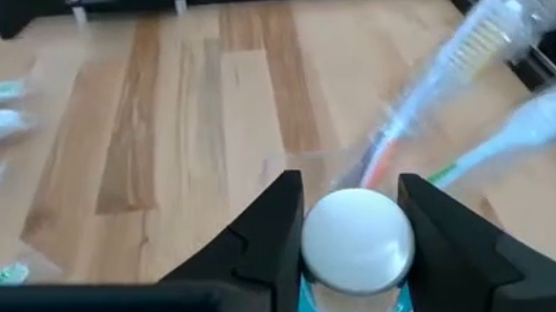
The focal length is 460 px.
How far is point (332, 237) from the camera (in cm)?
8.7
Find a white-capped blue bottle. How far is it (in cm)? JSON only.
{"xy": [358, 234], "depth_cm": 8.8}
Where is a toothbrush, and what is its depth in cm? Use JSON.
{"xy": [549, 118], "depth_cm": 14.6}
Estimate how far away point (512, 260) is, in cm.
6.5
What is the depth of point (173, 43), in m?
0.47
